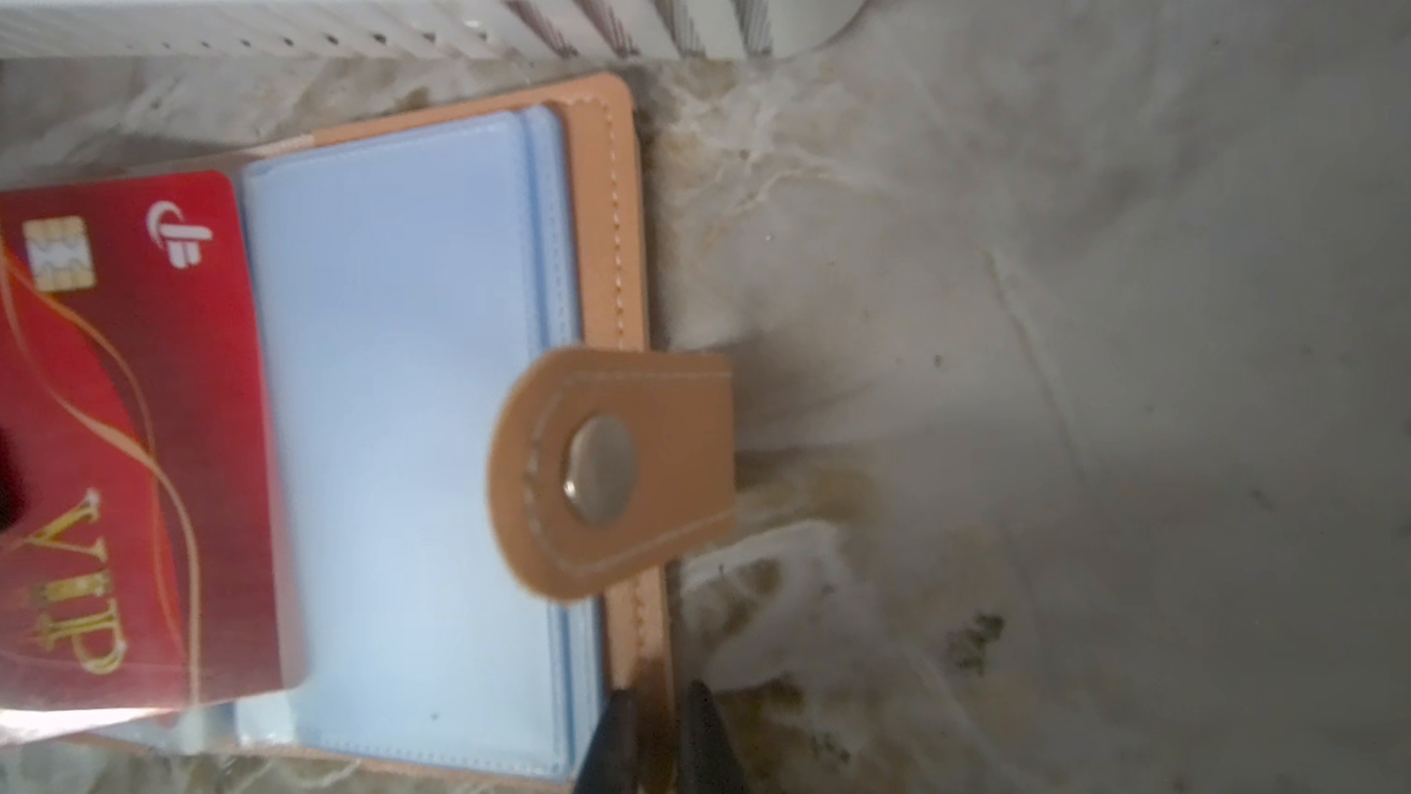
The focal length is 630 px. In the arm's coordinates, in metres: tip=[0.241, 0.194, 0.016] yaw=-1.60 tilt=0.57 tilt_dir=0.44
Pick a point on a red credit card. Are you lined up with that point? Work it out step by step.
Red credit card: pixel (60, 306)
Spot straight below the gripper: (668, 711)
Offset right in the image ≈ -0.100 m
Offset up in the image ≈ 0.059 m
Image right, in the arm's axes = (cos(yaw), sin(yaw)) = (cos(-1.60), sin(-1.60)) = (-0.029, -1.000)
Image up, in the arm's axes = (-sin(yaw), cos(yaw)) = (1.000, -0.029)
Move = offset right × image right + offset up × image up = -0.100 × (-0.029, -1.000) + 0.059 × (1.000, -0.029) = (0.062, 0.098) m
Goal = tip + move = (0.241, 0.194) + (0.062, 0.098) = (0.303, 0.292) m
Distance to move = √(0.062² + 0.098²) = 0.116 m
Lined up (within 0.02 m)? 0.116 ≥ 0.02, so no
